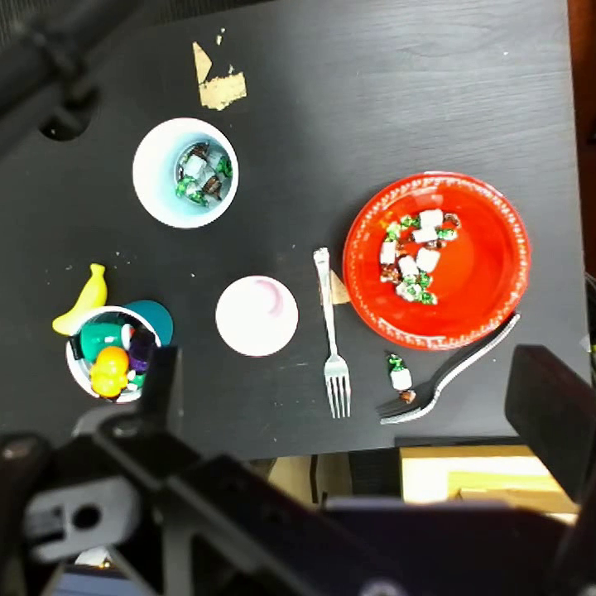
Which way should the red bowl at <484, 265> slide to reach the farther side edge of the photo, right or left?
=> Left.
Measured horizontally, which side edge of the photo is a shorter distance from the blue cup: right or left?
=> Left.
